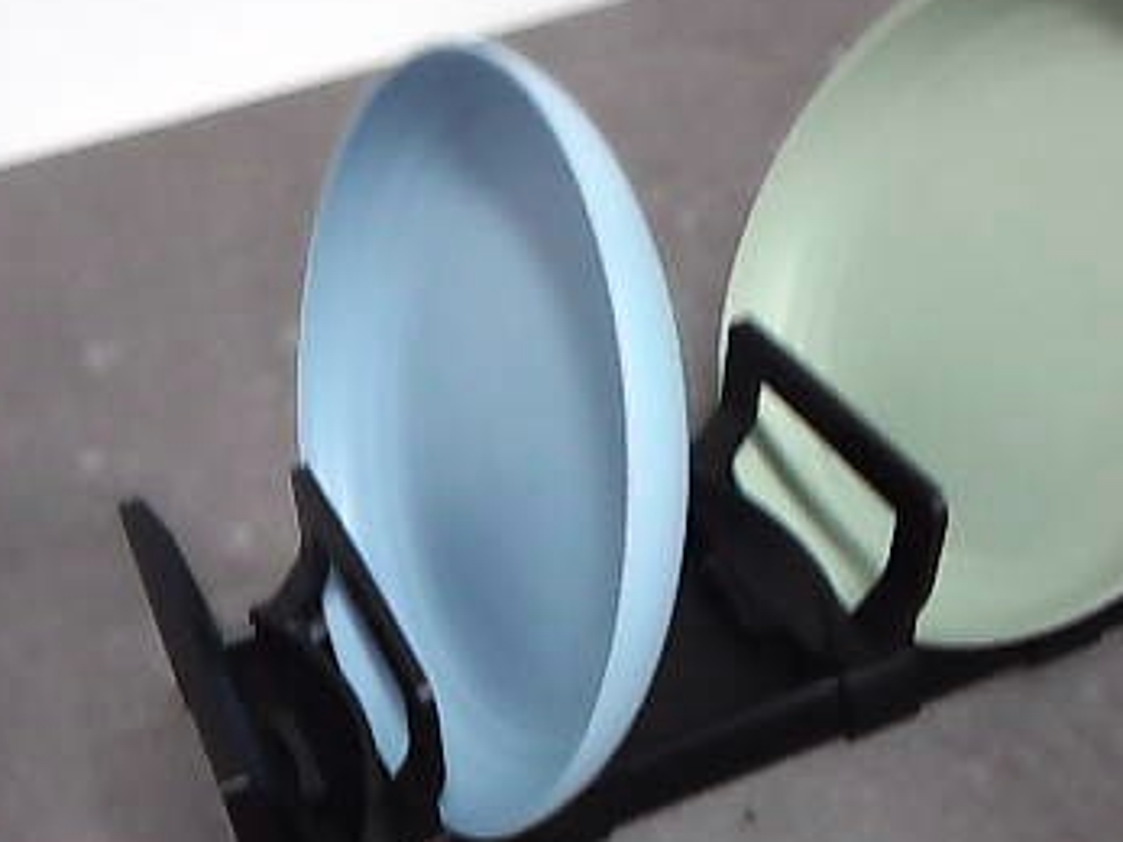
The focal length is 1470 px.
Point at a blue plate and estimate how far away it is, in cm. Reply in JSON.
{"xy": [490, 442], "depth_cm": 40.2}
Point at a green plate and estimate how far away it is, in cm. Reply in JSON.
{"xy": [1040, 276], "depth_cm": 43.1}
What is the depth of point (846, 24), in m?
0.766
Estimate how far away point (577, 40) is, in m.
0.789
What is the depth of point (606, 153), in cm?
30.9
